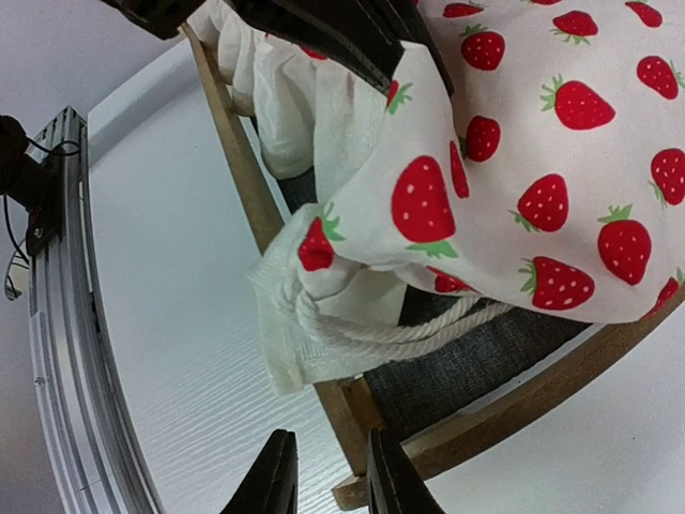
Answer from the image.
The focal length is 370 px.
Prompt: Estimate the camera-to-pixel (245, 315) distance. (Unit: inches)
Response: 10.6 inches

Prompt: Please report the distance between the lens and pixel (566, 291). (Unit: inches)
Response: 3.1 inches

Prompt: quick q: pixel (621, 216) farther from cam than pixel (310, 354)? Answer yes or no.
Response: no

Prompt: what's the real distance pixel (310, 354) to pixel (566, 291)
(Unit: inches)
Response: 3.0 inches

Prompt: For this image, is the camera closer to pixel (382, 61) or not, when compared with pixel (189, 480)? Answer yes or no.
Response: yes

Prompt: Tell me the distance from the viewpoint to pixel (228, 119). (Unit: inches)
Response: 8.4 inches

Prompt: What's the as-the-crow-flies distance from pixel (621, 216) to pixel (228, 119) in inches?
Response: 8.3 inches

